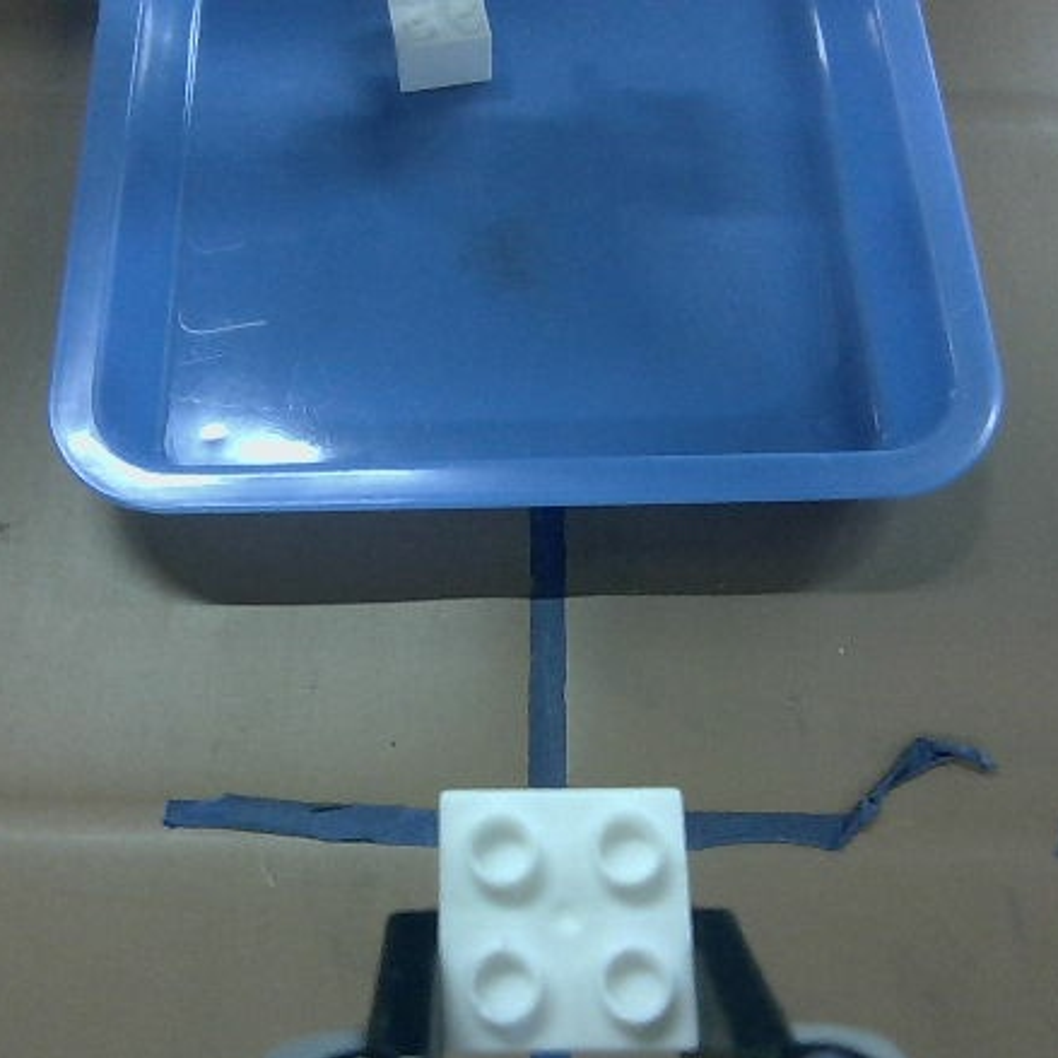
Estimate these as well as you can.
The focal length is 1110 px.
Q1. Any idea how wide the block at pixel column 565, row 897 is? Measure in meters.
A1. 0.033

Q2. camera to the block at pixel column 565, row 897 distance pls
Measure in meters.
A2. 0.147

